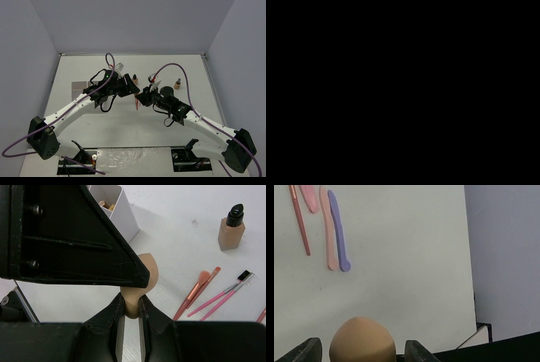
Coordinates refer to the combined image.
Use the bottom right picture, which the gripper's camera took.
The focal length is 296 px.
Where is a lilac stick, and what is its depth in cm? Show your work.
Pixel: (338, 231)
Endpoints: (333, 193), (345, 271)
Apparent span = √((345 - 333)² + (271 - 193)²) = 79 px
Physical span ≈ 10.1 cm
Depth = focal length × physical span / apparent span = 296 × 10.1 / 79 = 37.8 cm
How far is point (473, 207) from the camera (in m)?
0.669
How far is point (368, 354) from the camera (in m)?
0.131
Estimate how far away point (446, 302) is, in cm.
59.5
